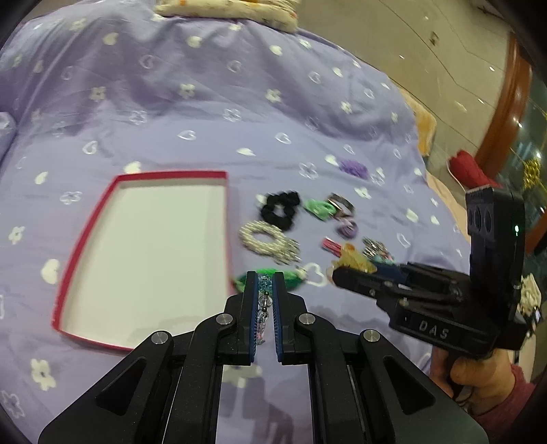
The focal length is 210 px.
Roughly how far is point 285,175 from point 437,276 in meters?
0.34

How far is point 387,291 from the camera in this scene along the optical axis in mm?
124

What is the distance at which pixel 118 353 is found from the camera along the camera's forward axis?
0.465ft

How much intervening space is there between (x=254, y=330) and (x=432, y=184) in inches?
46.38

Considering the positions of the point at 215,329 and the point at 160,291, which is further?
the point at 160,291

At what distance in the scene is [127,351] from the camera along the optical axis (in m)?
0.14

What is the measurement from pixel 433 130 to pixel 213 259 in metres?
1.44

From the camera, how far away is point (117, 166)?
34.8cm

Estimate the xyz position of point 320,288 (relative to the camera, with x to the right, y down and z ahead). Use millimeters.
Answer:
(72, 82, 256)

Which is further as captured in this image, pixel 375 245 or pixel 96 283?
pixel 375 245

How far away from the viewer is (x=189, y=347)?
6.1 centimetres

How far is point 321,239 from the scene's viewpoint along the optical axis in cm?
32.6

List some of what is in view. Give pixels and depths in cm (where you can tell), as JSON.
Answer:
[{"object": "green braided band", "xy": [291, 278]}, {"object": "tray", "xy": [222, 219], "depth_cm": 31.2}]

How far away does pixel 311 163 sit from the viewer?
45.8cm

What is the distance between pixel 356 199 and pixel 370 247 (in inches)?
5.27

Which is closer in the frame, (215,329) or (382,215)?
(215,329)

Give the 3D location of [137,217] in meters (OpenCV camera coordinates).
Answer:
(-0.196, -0.011, 0.287)

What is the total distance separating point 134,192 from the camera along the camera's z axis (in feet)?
1.06
